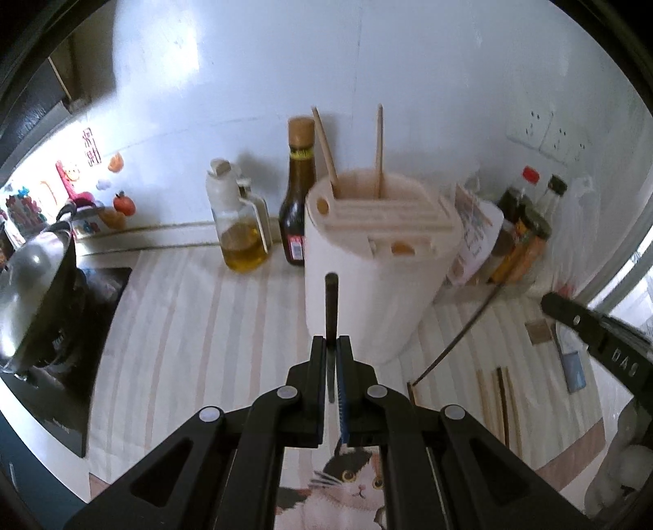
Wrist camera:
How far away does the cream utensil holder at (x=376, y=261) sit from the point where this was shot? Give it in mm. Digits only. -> 167
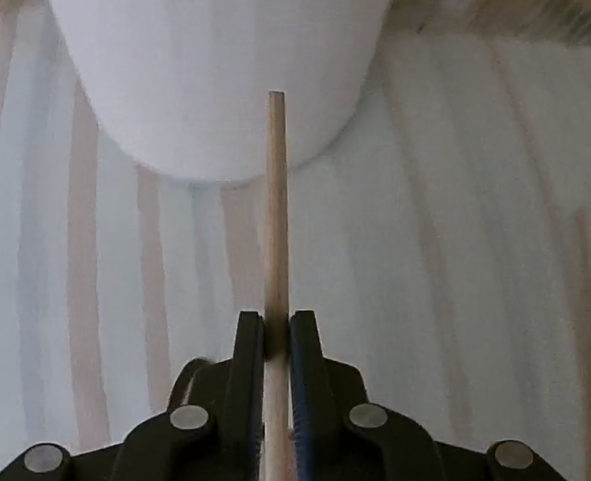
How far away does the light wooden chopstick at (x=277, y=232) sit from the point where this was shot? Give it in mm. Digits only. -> 124
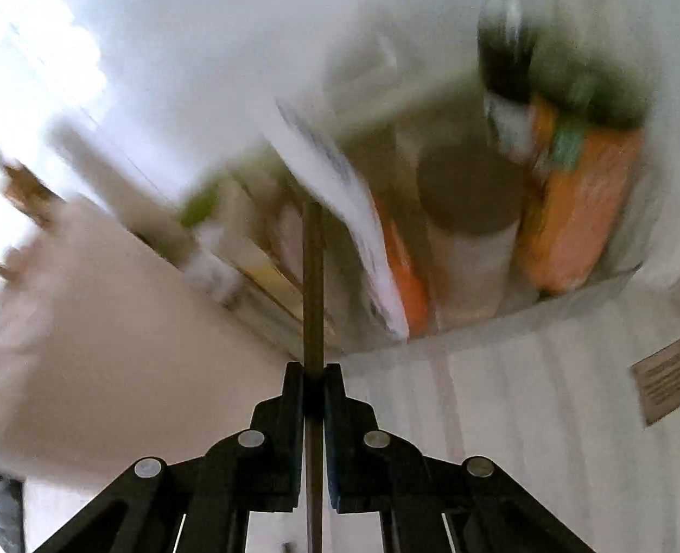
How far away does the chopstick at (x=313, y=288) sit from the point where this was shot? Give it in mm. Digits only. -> 105
